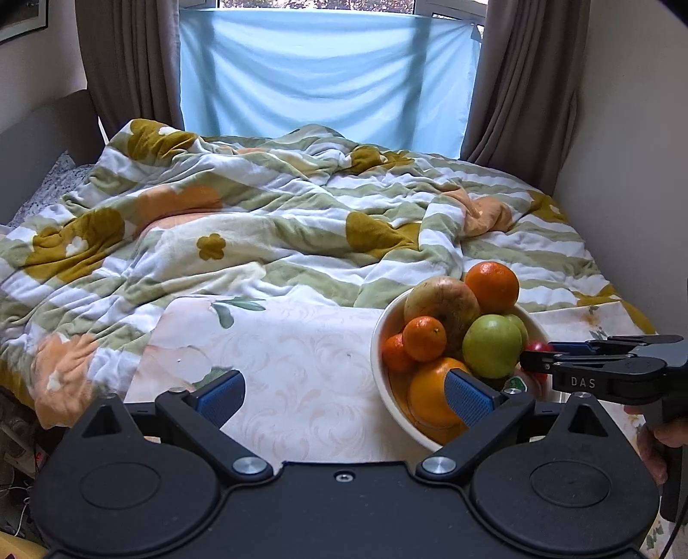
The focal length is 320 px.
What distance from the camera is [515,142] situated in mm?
1109

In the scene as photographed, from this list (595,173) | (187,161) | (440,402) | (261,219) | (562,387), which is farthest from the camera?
(595,173)

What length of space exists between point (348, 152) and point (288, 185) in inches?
14.49

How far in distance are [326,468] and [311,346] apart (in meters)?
0.247

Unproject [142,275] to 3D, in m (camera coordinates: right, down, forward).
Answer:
(-0.431, -0.052, 0.586)

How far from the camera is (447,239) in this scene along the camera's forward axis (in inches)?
26.19

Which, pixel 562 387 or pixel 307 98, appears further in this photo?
pixel 307 98

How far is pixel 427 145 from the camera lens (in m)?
1.326

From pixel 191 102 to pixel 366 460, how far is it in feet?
5.050

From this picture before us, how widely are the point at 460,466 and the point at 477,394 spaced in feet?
0.173

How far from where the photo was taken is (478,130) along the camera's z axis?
113.3 cm

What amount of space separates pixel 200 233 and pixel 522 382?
2.129 feet

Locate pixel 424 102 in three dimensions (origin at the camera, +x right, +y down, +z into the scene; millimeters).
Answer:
(349, -865, 1181)

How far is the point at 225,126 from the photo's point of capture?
1.254 m

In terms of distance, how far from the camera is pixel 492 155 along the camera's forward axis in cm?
117.3

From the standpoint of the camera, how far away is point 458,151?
1344 millimetres

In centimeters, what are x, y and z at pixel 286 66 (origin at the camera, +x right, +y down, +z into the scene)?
(-24.5, -98.3, 106.9)

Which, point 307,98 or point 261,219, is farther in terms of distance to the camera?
point 307,98

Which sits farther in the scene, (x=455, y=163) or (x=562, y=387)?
(x=455, y=163)

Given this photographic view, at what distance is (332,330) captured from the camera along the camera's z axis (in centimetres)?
32.2

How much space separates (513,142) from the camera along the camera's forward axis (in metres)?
1.113

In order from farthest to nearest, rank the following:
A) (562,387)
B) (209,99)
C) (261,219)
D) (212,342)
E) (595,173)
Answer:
1. (209,99)
2. (595,173)
3. (261,219)
4. (212,342)
5. (562,387)

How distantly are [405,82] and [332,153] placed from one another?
1.853ft
